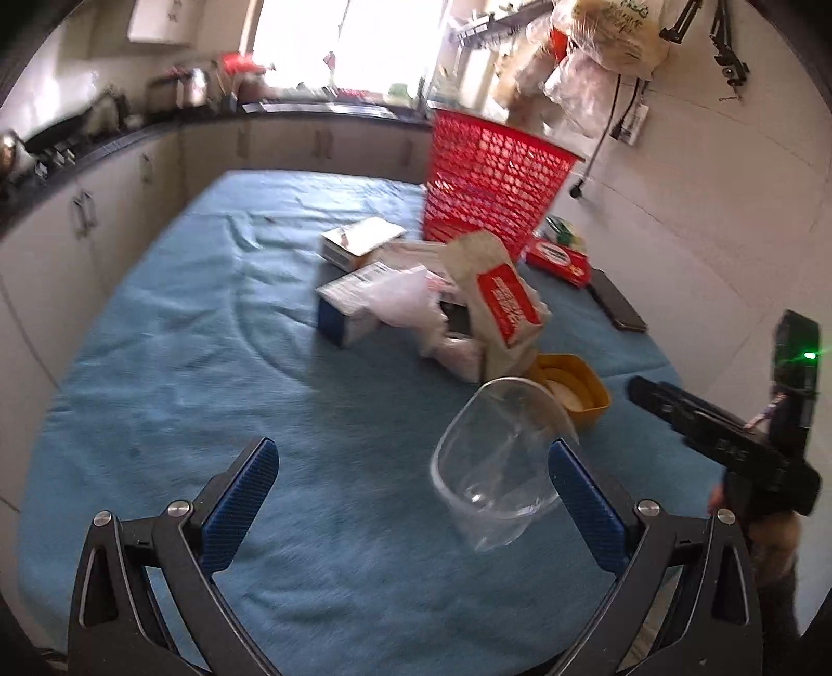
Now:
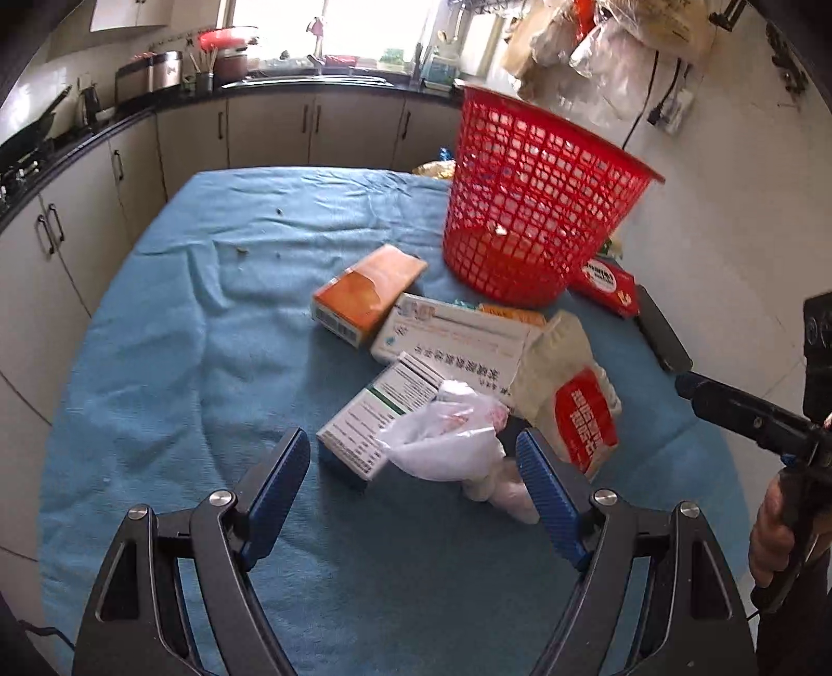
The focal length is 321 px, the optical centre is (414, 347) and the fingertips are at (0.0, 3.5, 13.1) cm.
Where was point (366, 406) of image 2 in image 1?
[351, 282]
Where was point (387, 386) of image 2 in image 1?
[365, 275]
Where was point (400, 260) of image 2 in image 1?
[385, 226]
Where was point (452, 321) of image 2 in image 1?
[416, 251]
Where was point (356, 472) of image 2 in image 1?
[342, 313]
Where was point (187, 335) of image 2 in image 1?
[227, 260]
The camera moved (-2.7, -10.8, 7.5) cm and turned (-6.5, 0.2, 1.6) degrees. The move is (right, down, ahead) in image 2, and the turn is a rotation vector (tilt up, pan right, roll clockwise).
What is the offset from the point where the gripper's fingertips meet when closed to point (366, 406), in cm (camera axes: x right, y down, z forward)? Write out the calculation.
Match in image 1: (351, 282)
Lens distortion: small
Corrected for the turn = (351, 282) rotated by (6.5, -0.2, -1.6) degrees = (346, 245)
Parallax in y = 245 - 406 = -161 px
Pixels from centre = 245 - 347 = -102 px
Depth = (focal length × move down - pixels from centre × move ahead) / parallax = (321 × (-10.8) - (-102) × 7.5) / (-161) = (-3466.8 - (-765)) / (-161) = -2701.8 / (-161) = 16.8 cm
Right of the camera = (x - centre x) × depth / focal length = (366 - 414) × 16.8 / 321 = -2.5 cm
Down from the camera = (y - centre y) × depth / focal length = (406 - 347) × 16.8 / 321 = 3.1 cm
From the fingertips = (right, down, depth) - fingertips = (-2.5, 3.1, 16.8) - (0.0, 3.5, 13.1) = (-2.5, -0.4, 3.7) cm
Is that point where the fingertips would close? no
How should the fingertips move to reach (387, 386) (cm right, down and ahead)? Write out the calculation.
Match in image 1: (365, 275)
Lens distortion: small
Corrected for the turn = (365, 275) rotated by (6.5, -0.2, -1.6) degrees = (360, 237)
Parallax in y = 237 - 386 = -149 px
Pixels from centre = 237 - 347 = -110 px
Depth = (focal length × move down - pixels from centre × move ahead) / parallax = (321 × (-10.8) - (-110) × 7.5) / (-149) = (-3466.8 - (-825)) / (-149) = -2641.8 / (-149) = 17.7 cm
Right of the camera = (x - centre x) × depth / focal length = (387 - 414) × 17.7 / 321 = -1.5 cm
Down from the camera = (y - centre y) × depth / focal length = (386 - 347) × 17.7 / 321 = 2.2 cm
From the fingertips = (right, down, depth) - fingertips = (-1.5, 2.2, 17.7) - (0.0, 3.5, 13.1) = (-1.5, -1.3, 4.6) cm
Is that point where the fingertips would close? no
